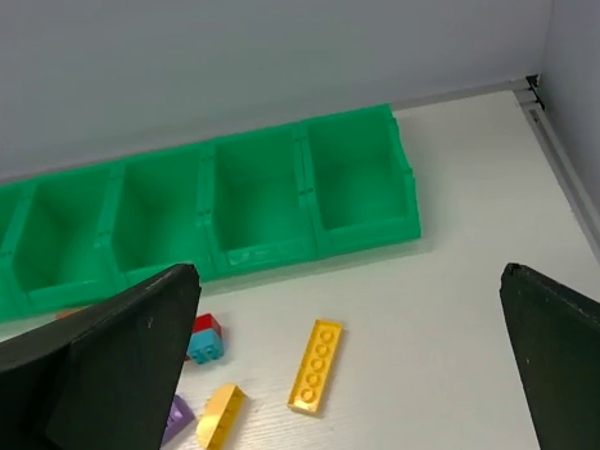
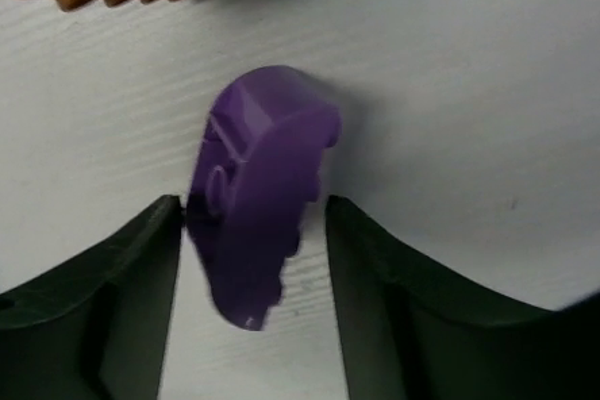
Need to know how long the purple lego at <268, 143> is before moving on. 62 millimetres.
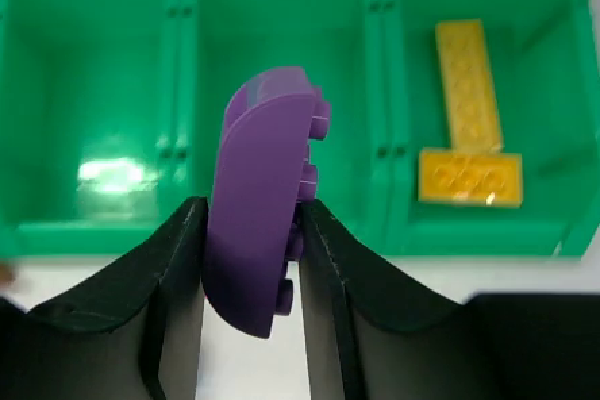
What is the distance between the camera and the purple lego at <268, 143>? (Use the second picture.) 115 millimetres.
